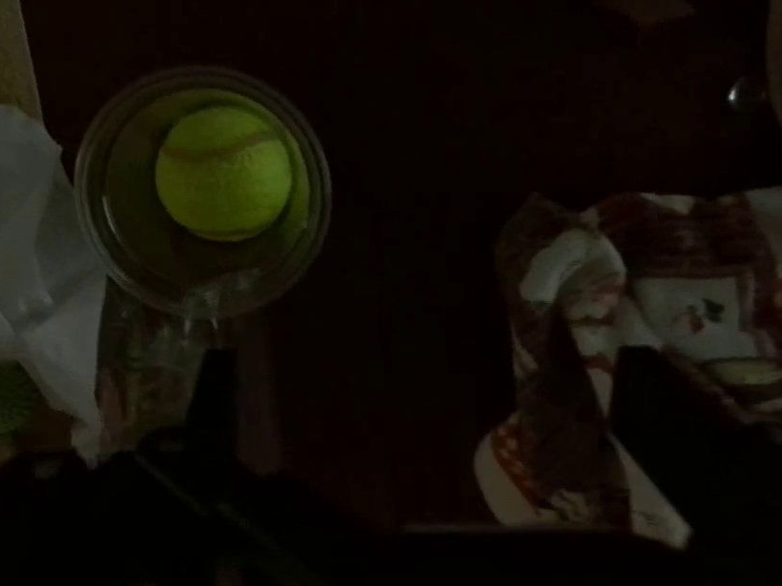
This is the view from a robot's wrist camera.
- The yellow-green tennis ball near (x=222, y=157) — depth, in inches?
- 10.7 in
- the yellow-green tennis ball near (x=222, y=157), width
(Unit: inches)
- 2.2 in
